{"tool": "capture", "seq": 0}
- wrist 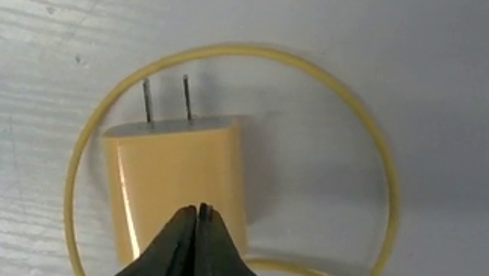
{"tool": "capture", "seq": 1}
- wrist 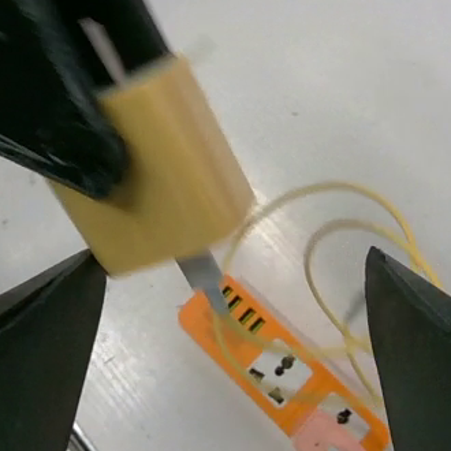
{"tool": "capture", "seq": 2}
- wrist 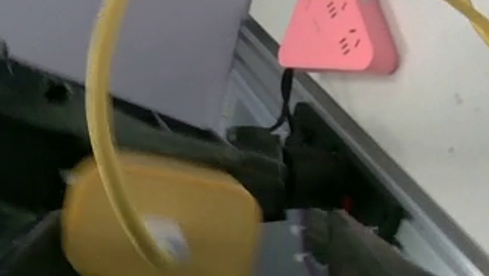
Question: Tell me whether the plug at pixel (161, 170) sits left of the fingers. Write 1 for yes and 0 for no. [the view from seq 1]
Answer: 1

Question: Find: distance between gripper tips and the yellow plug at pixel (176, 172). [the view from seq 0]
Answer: 3.2 cm

